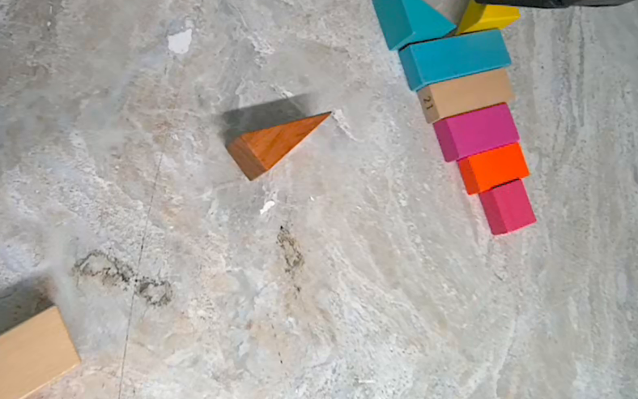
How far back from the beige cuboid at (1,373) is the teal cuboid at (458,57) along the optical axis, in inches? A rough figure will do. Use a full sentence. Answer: The teal cuboid at (458,57) is farther from the camera than the beige cuboid at (1,373) by 7 inches.
